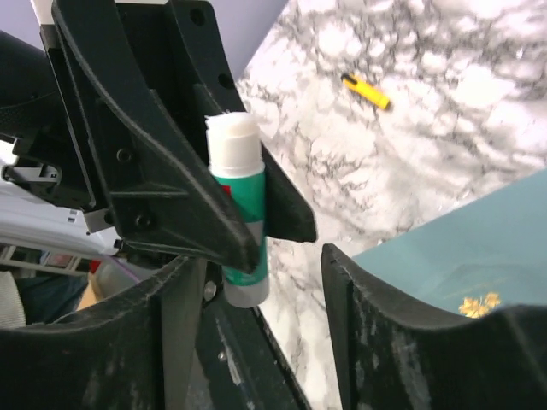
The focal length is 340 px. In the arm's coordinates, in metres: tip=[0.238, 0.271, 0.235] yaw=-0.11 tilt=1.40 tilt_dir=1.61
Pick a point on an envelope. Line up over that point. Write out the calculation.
Envelope: at (487, 247)
Spot straight below the gripper: (263, 251)
Error right in the image ≈ 0.051 m
Error up in the image ≈ 0.048 m
Image right, in the arm's axes = (cos(yaw), sin(yaw)) = (cos(-0.11), sin(-0.11)) = (0.994, -0.110)
Image up, in the arm's axes = (-sin(yaw), cos(yaw)) = (0.110, 0.994)
Move = error right · image right + error up · image up = 0.051 · (0.994, -0.110) + 0.048 · (0.110, 0.994) = (0.056, 0.042) m
Target = tip + move = (0.238, 0.271) + (0.056, 0.042) = (0.294, 0.313) m
Length of the move = √(0.056² + 0.042²) = 0.070 m
Lined up already (within 0.02 m)? 0.070 ≥ 0.02, so no
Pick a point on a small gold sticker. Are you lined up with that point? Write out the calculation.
Small gold sticker: at (479, 304)
Spot straight below the gripper: (263, 251)
Error right in the image ≈ 0.032 m
Error up in the image ≈ 0.003 m
Image right, in the arm's axes = (cos(yaw), sin(yaw)) = (cos(-0.11), sin(-0.11)) = (0.994, -0.110)
Image up, in the arm's axes = (-sin(yaw), cos(yaw)) = (0.110, 0.994)
Move = error right · image right + error up · image up = 0.032 · (0.994, -0.110) + 0.003 · (0.110, 0.994) = (0.032, -0.001) m
Target = tip + move = (0.238, 0.271) + (0.032, -0.001) = (0.270, 0.270) m
Length of the move = √(0.032² + (-0.001)²) = 0.032 m
Lined up (within 0.02 m)? 0.032 ≥ 0.02, so no
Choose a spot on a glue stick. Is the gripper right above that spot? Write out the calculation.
Glue stick: at (249, 195)
Spot straight below the gripper: (263, 251)
Error right in the image ≈ 0.027 m (as if seen from straight overhead; perspective puts the point's pixel left of the landing spot)
Error up in the image ≈ 0.005 m
Image right, in the arm's axes = (cos(yaw), sin(yaw)) = (cos(-0.11), sin(-0.11)) = (0.994, -0.110)
Image up, in the arm's axes = (-sin(yaw), cos(yaw)) = (0.110, 0.994)
Move = error right · image right + error up · image up = 0.027 · (0.994, -0.110) + 0.005 · (0.110, 0.994) = (0.027, 0.002) m
Target = tip + move = (0.238, 0.271) + (0.027, 0.002) = (0.265, 0.273) m
Length of the move = √(0.027² + 0.002²) = 0.027 m
Lined up (within 0.02 m)? 0.027 ≥ 0.02, so no
